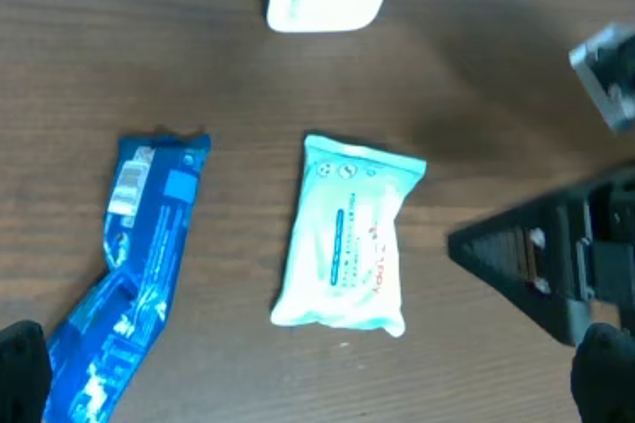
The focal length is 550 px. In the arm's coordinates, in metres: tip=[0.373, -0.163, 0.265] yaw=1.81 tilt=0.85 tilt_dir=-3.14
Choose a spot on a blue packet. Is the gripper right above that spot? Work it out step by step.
Blue packet: pixel (102, 342)
Spot straight below the gripper: (193, 365)
Gap right in the picture ≈ -0.053 m
Gap up in the picture ≈ 0.012 m
Picture right, in the arm's axes = (cos(yaw), sin(yaw)) = (cos(1.81), sin(1.81)) = (-0.237, 0.972)
Picture up, in the arm's axes = (-sin(yaw), cos(yaw)) = (-0.972, -0.237)
Move = gap right · picture right + gap up · picture up = -0.053 · (-0.237, 0.972) + 0.012 · (-0.972, -0.237) = (0.001, -0.054) m
Goal = tip + move = (0.373, -0.163) + (0.001, -0.054) = (0.374, -0.217) m
Length of the move = √(0.001² + (-0.054)²) = 0.054 m
Lined up (within 0.02 m)? 0.054 ≥ 0.02, so no
